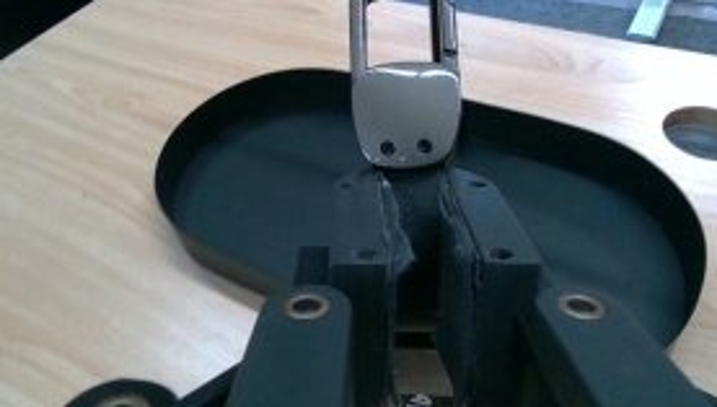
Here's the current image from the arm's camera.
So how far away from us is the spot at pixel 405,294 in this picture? About 93 mm
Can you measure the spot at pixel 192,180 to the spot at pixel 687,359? About 286 mm
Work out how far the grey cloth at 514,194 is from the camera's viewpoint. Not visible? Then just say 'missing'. missing
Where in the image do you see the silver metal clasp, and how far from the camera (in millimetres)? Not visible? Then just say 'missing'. 405,86, 95 mm
